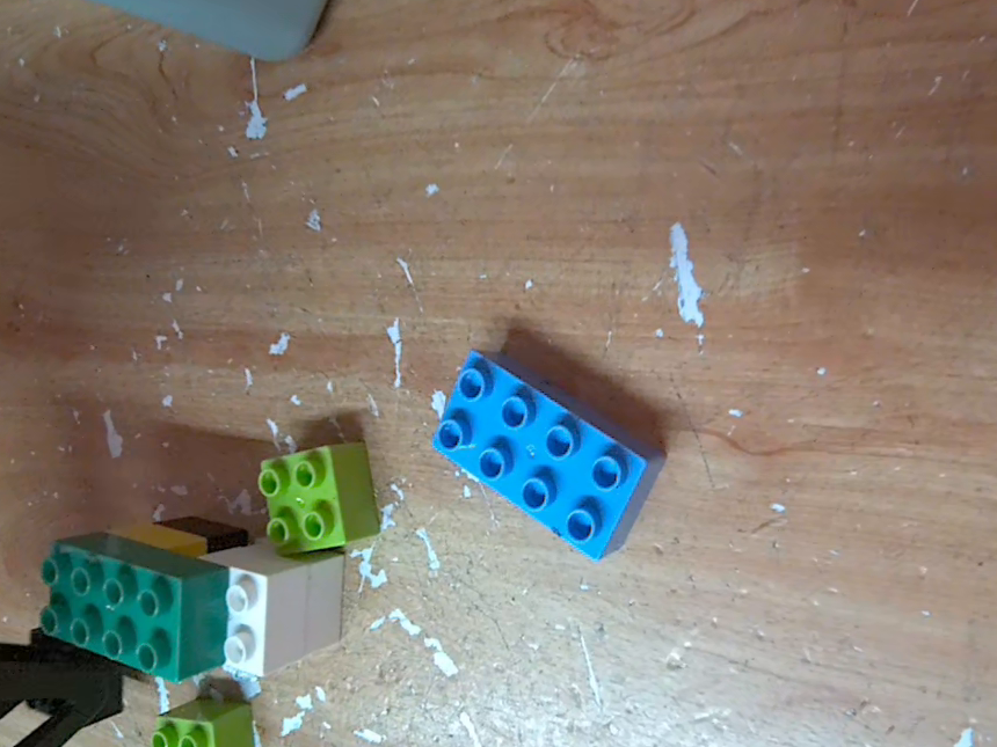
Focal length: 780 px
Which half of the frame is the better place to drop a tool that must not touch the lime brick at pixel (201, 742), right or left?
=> right
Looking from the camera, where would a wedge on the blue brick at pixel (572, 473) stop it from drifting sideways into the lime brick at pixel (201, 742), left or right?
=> left
